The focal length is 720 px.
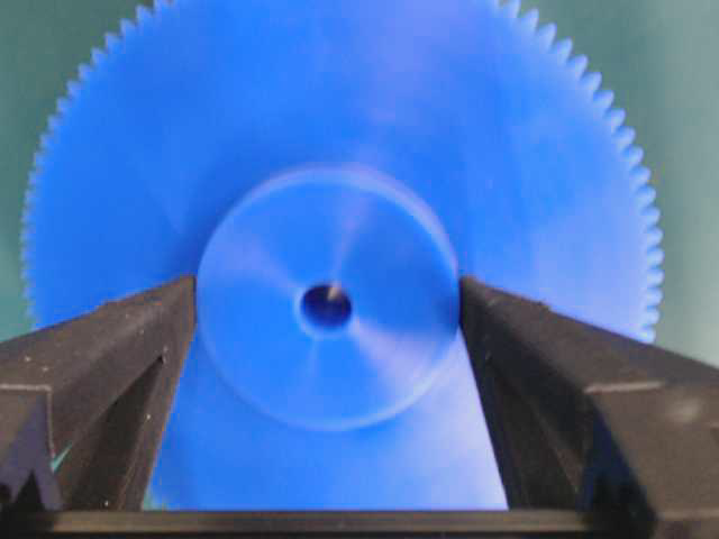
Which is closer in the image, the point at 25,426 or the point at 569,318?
the point at 25,426

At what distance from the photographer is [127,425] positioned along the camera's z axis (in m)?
0.13

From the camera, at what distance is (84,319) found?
0.415ft

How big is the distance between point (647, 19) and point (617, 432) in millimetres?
186

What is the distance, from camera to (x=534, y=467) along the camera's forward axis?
12.7 centimetres

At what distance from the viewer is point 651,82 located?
0.24 meters

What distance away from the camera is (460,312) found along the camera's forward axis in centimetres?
16.0

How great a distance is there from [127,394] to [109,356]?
0.083ft

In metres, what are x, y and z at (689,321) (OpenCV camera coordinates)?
(0.120, 0.020, 0.250)

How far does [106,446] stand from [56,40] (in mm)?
186

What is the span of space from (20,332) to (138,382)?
0.570 ft

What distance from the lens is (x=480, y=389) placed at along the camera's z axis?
0.15m

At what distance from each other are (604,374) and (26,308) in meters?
0.25

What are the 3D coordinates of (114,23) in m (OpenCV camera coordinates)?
(-0.083, -0.087, 0.256)

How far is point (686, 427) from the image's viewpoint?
9.0 centimetres

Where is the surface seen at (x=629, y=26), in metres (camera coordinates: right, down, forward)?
(0.093, -0.078, 0.233)

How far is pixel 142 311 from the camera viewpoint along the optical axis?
132 mm

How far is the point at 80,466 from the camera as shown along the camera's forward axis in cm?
12.7

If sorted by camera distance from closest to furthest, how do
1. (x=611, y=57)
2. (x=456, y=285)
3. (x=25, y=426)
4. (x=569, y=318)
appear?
(x=25, y=426)
(x=569, y=318)
(x=456, y=285)
(x=611, y=57)

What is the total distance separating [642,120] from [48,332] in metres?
0.20

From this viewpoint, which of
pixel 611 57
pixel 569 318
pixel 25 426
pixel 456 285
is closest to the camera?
pixel 25 426

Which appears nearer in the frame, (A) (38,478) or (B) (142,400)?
(A) (38,478)

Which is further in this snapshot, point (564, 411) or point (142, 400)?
point (142, 400)
